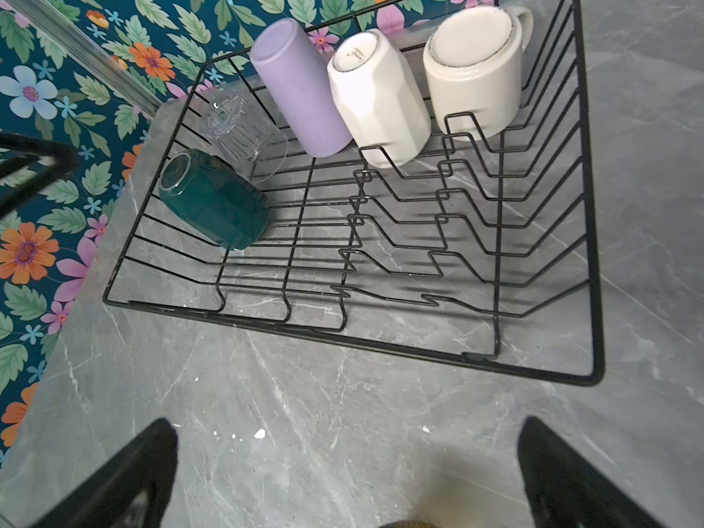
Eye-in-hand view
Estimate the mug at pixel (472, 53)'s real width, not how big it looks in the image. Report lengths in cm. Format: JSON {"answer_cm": 8.4}
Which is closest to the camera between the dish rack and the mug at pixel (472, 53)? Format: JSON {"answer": "mug"}
